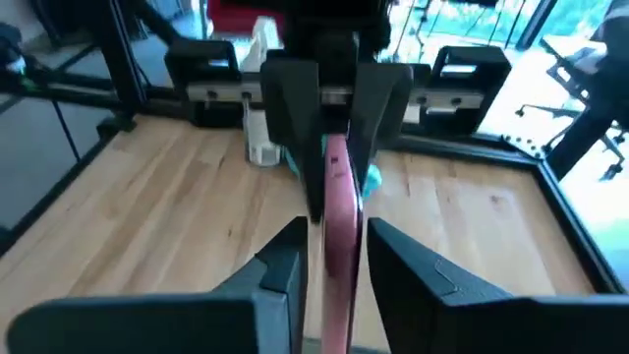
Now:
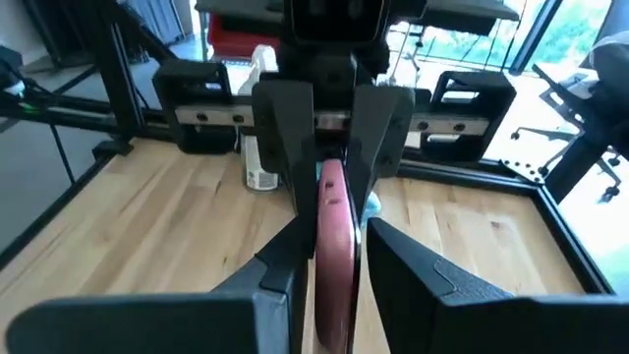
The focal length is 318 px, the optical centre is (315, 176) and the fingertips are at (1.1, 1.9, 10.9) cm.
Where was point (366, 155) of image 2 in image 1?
[367, 130]
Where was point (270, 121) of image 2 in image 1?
[279, 98]
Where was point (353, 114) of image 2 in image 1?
[355, 90]
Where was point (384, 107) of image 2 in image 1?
[385, 83]
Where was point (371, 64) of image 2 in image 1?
[373, 41]
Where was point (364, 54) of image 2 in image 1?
[367, 32]
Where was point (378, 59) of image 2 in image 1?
[379, 36]
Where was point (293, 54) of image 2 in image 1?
[297, 32]
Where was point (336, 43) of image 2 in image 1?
[337, 20]
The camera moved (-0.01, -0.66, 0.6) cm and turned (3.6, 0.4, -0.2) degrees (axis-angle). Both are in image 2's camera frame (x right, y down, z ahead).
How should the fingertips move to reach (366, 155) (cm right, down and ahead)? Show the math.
In image 1: (367, 130)
Lens distortion: small
Without the rotation = (367, 130) rotated by (-3.6, -0.4, 0.2) degrees = (364, 150)
Parallax in y = 150 - 155 = -5 px, too small to triangulate
Estimated depth: about 14.1 cm
Right of the camera = (x - centre x) * depth / focal length = (366 - 315) * 14.1 / 318 = 2.3 cm
Down from the camera = (y - centre y) * depth / focal length = (155 - 176) * 14.1 / 318 = -0.9 cm
From the fingertips = (right, down, depth) - fingertips = (2.3, -0.9, 14.1) - (1.1, 1.9, 10.9) = (1.2, -2.8, 3.2) cm
Between the fingers? no
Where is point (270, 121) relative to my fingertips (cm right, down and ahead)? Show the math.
In image 1: (279, 98)
Lens distortion: small
Without the rotation = (279, 98) rotated by (-3.6, -0.4, 0.2) degrees = (277, 119)
Parallax in x = 277 - 270 = 7 px, too small to triangulate
Estimated depth: about 15.9 cm
Right of the camera = (x - centre x) * depth / focal length = (270 - 315) * 15.9 / 318 = -2.2 cm
Down from the camera = (y - centre y) * depth / focal length = (121 - 176) * 15.9 / 318 = -2.8 cm
From the fingertips = (right, down, depth) - fingertips = (-2.2, -2.8, 15.9) - (1.1, 1.9, 10.9) = (-3.3, -4.7, 5.0) cm
Between the fingers? no
